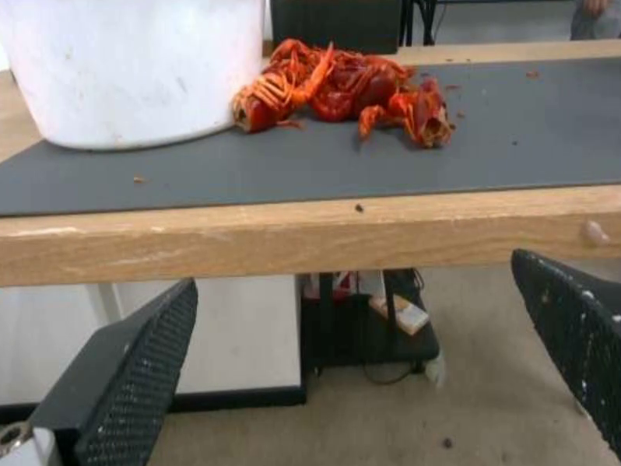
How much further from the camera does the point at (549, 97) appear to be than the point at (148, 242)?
roughly 17.2 cm
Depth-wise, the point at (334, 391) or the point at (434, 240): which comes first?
the point at (434, 240)
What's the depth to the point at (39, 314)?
roughly 104.5 cm
